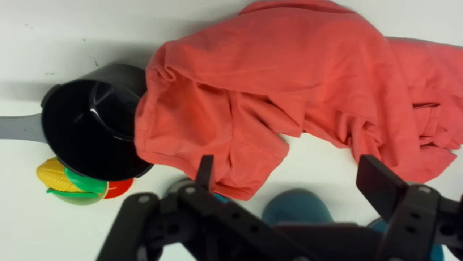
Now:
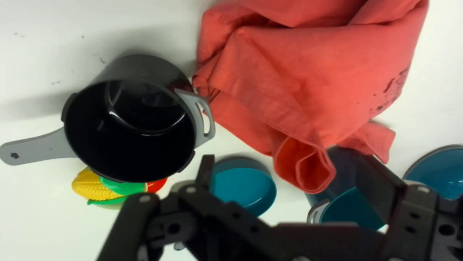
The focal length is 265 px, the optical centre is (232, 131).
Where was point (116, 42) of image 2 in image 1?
[112, 51]
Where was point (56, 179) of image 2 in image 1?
[25, 162]
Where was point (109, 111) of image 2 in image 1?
[90, 108]
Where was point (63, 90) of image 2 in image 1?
[55, 81]
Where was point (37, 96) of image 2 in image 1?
[28, 81]
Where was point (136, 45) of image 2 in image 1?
[130, 57]
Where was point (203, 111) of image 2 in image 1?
hidden
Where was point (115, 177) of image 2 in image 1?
[79, 171]
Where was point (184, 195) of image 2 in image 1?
on the gripper
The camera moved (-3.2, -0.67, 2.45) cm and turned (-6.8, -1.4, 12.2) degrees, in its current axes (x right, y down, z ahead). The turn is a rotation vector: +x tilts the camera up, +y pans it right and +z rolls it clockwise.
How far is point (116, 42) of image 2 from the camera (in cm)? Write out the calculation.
In image 1: (112, 51)
Lens distortion: small
Corrected for the turn = (112, 51) rotated by (6.8, 1.4, -12.2) degrees = (97, 44)
Shift in x = 97 - 116 = -19 px
Pixels from centre = 97 - 232 = -135 px
Depth = (focal length · move right - pixels from centre · move ahead) / shift = (265 · (-3.2) - (-135) · 2.45) / (-19) = (-848 - (-330.75)) / (-19) = -517.25 / (-19) = 27.2 cm
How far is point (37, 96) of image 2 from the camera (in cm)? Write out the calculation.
In image 1: (28, 81)
Lens distortion: small
Corrected for the turn = (28, 81) rotated by (6.8, 1.4, -12.2) degrees = (25, 93)
Shift in x = 25 - 37 = -12 px
Pixels from centre = 25 - 232 = -207 px
Depth = (focal length · move right - pixels from centre · move ahead) / shift = (265 · (-3.2) - (-207) · 2.45) / (-12) = (-848 - (-507.15)) / (-12) = -340.85 / (-12) = 28.4 cm
